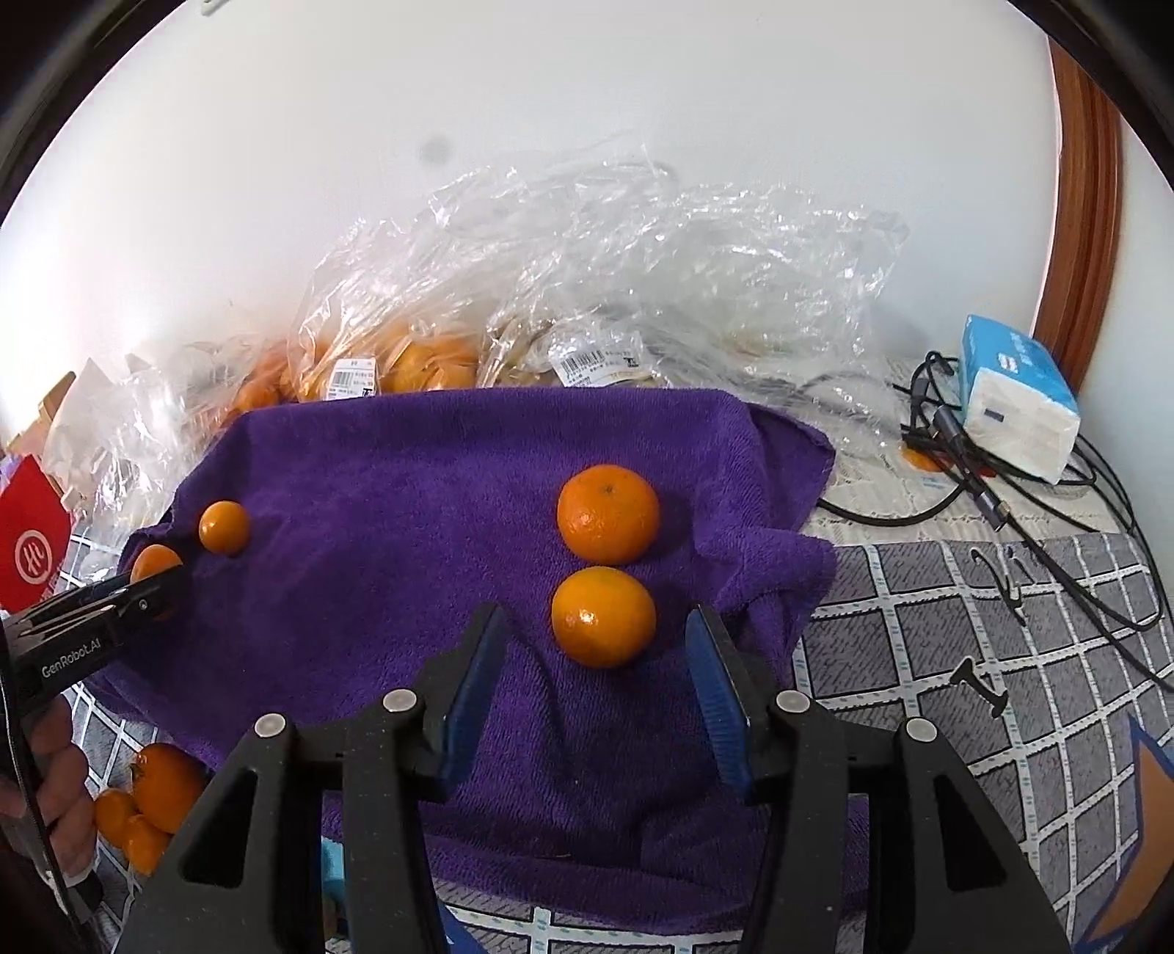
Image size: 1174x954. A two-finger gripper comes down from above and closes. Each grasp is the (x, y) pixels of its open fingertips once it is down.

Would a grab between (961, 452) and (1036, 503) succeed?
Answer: No

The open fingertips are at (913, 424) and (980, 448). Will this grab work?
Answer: Yes

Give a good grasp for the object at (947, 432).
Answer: [[911, 404], [985, 473]]

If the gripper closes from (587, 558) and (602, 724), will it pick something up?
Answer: No

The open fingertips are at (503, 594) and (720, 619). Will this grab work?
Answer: No

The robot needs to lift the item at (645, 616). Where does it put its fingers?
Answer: [[543, 610], [669, 652]]

